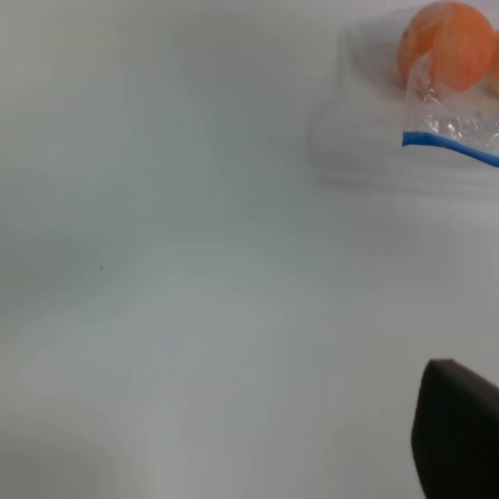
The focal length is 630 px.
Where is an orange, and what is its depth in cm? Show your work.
Location: (450, 31)
Edge pixels: (402, 37), (494, 52)
Span in pixels = √((494 − 402)² + (52 − 37)²) = 93 px
Real span ≈ 6.2 cm
Depth = focal length × real span ÷ span in pixels = 630 × 6.2 ÷ 93 = 42.0 cm
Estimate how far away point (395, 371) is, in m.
0.40
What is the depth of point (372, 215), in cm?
43.7
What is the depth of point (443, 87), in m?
0.43
